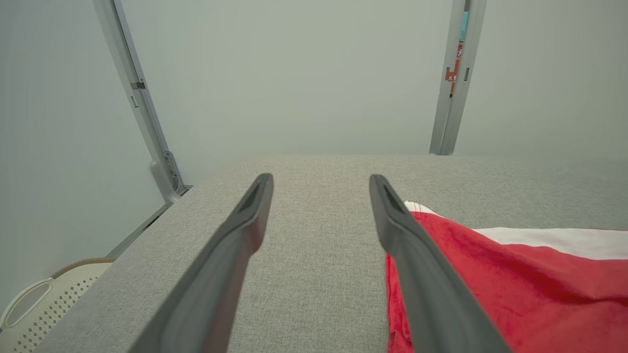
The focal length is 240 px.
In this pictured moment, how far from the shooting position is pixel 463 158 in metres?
0.45

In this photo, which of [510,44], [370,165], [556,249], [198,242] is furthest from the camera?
[510,44]

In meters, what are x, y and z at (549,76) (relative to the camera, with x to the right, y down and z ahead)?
(0.639, -0.253, 0.619)

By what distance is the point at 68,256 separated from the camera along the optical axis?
56.9cm

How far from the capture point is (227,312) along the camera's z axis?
64 millimetres

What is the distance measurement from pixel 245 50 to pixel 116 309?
27.37 inches

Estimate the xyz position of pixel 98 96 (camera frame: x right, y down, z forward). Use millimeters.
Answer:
(-575, -195, 621)

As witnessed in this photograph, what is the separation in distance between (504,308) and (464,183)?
0.21 m

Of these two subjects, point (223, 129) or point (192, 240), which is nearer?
point (192, 240)

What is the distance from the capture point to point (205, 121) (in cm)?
84.7

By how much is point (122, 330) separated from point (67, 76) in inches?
25.51

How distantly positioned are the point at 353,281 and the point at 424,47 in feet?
2.15

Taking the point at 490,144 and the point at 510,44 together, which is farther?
the point at 490,144

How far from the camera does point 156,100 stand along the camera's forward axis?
0.83 meters

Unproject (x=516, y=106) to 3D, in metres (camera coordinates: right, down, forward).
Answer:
(0.582, -0.181, 0.669)

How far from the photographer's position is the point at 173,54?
2.455 feet

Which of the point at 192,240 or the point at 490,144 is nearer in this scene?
the point at 192,240

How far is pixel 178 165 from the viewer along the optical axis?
957mm

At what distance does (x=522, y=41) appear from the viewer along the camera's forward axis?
59.6cm

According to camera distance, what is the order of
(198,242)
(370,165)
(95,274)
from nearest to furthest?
(198,242), (370,165), (95,274)

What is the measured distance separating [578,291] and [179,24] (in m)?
0.97

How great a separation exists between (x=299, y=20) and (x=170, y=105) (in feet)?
1.73

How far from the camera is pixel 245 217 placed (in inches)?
3.21
